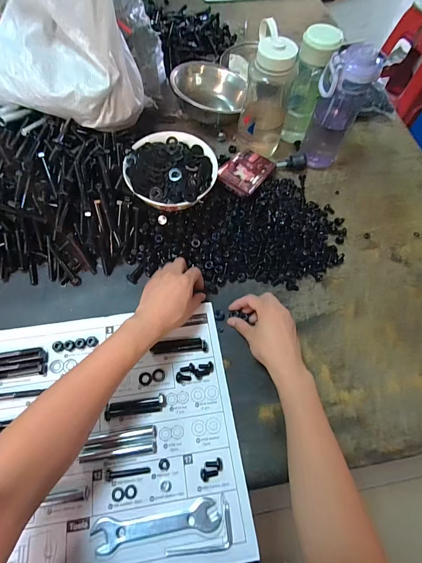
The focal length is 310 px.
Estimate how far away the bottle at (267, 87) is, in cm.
59.2
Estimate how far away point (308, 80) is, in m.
0.578
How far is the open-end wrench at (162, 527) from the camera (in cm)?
37.8
